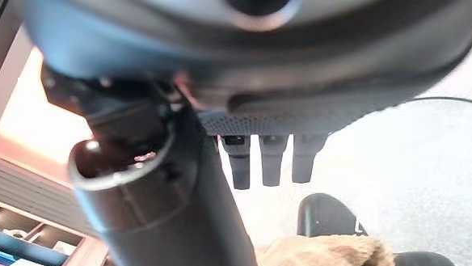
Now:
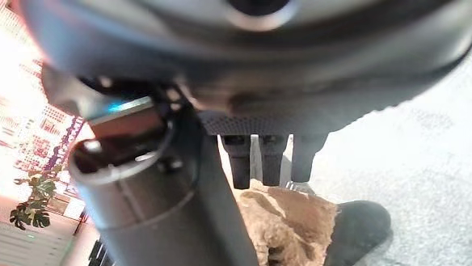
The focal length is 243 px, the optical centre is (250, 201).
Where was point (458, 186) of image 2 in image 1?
out of view
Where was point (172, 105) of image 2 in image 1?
on the gripper
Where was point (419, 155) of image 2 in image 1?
out of view
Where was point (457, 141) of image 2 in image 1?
out of view
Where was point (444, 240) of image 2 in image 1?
out of view
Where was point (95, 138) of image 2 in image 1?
on the gripper
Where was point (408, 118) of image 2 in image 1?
out of view
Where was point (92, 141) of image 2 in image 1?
on the gripper
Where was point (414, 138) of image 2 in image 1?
out of view
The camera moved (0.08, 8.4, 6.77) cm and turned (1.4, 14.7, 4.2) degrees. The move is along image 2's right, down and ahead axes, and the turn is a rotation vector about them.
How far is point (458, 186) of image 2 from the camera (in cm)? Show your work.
In image 1: out of view, so can't triangulate
Depth by eye ≈ 42.0 cm
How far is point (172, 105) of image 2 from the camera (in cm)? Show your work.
In image 1: it moves with the camera, so can't triangulate
Depth by eye ≈ 5.6 cm
